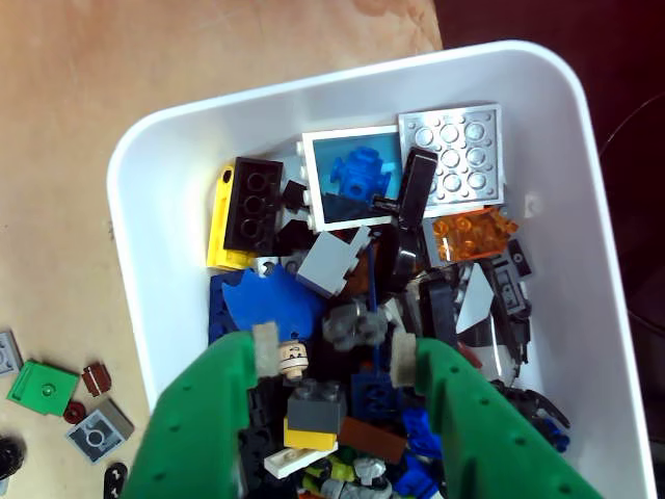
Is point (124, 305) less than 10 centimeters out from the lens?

No.

